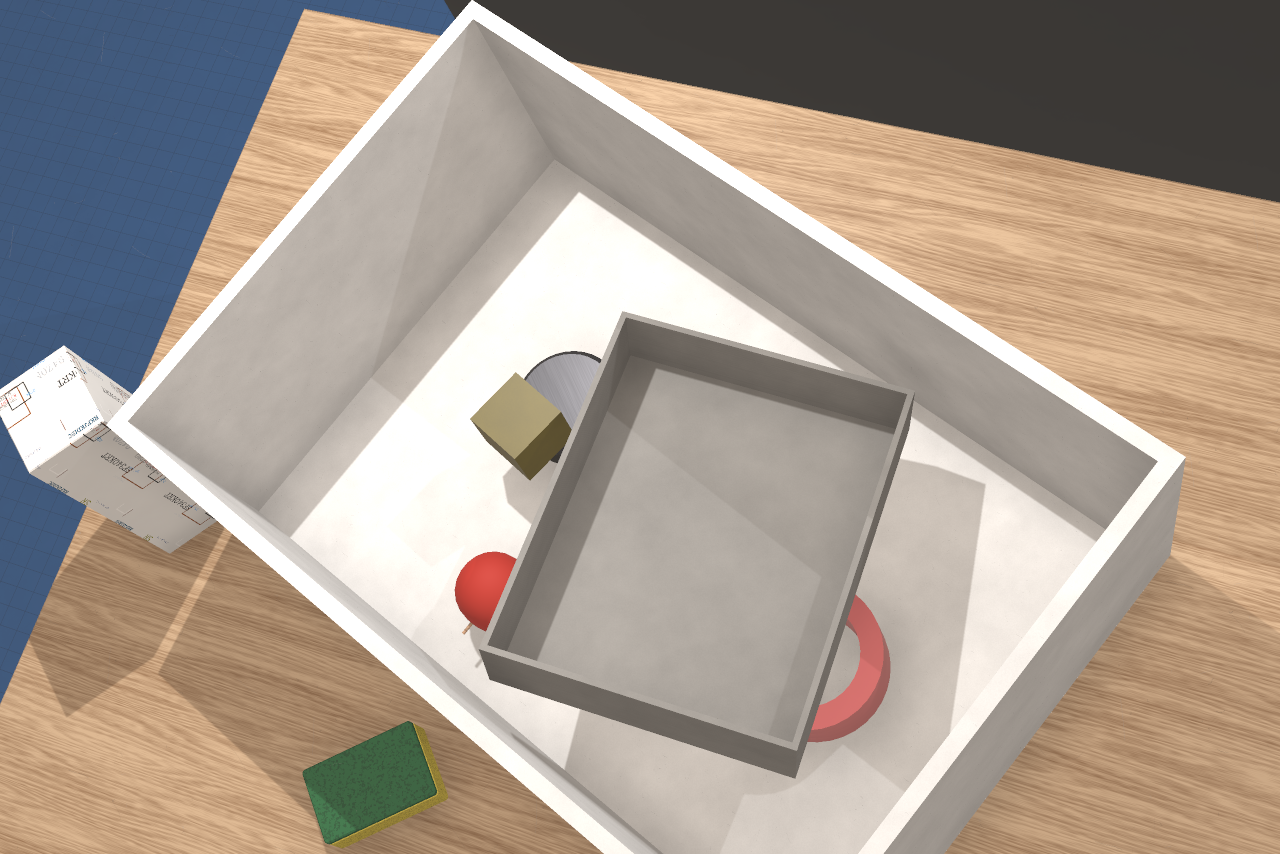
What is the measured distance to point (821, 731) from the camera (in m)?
1.25

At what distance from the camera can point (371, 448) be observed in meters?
1.45

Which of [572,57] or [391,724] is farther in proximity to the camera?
[572,57]

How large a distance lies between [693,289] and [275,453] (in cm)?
35.5

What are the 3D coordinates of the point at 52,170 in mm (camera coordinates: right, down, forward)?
(-855, -374, 2627)

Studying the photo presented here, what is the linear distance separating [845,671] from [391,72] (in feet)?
2.18

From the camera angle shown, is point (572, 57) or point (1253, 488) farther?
point (572, 57)

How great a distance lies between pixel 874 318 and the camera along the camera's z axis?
124.2 centimetres

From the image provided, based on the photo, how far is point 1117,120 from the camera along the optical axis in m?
1.64

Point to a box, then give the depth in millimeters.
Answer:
(97, 451), 1292 millimeters

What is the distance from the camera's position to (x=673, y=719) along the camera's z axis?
1171mm

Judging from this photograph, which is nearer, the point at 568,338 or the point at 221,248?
the point at 568,338

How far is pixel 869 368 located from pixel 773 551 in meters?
0.18

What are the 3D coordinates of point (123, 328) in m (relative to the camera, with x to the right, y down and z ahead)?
(-0.718, -0.137, 2.508)

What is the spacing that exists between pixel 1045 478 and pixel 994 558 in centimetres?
6.9

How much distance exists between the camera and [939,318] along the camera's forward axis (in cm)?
114.3

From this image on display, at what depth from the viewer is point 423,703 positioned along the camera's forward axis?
137.0 centimetres

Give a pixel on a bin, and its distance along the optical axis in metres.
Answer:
(701, 542), 1.272 metres

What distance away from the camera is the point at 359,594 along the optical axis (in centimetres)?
140.9
